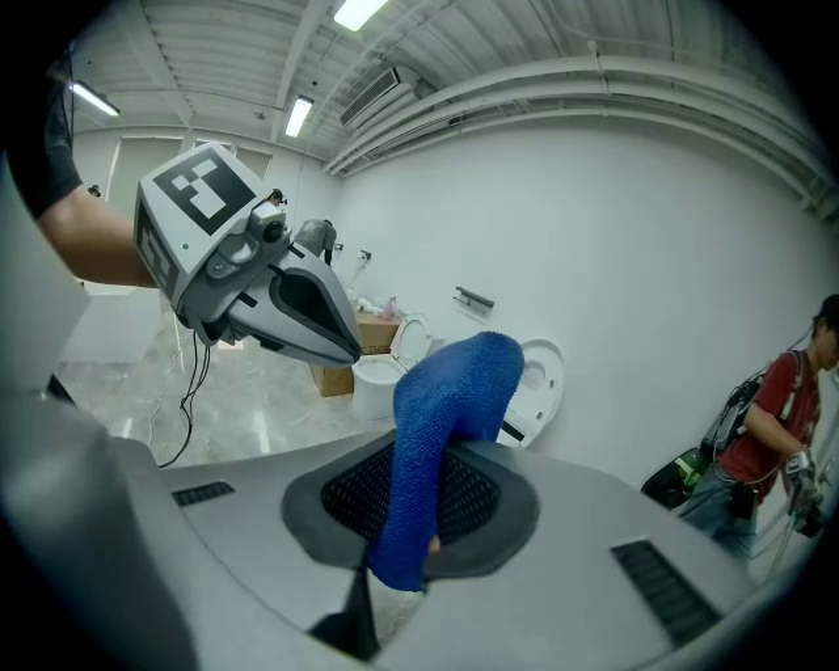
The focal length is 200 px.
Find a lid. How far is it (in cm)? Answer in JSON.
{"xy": [414, 336], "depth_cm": 149.8}
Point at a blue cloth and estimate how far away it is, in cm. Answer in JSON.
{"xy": [459, 392], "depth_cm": 8.5}
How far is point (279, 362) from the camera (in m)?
1.643
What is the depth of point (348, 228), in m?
3.262
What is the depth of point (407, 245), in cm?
204.3
